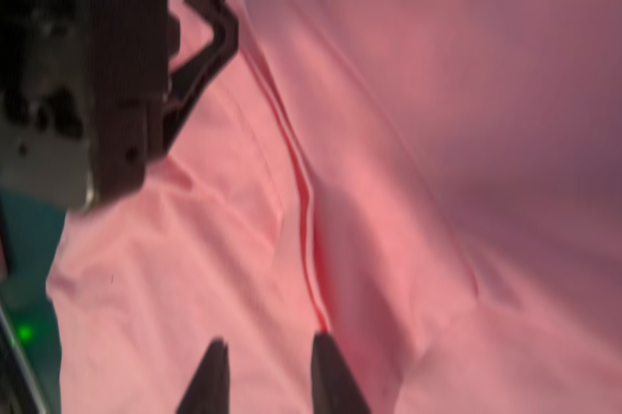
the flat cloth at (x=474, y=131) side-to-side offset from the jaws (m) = right: 0.078
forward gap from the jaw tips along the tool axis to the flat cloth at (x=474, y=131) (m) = 0.059
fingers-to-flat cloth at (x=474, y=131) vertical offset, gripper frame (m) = up: 0.036
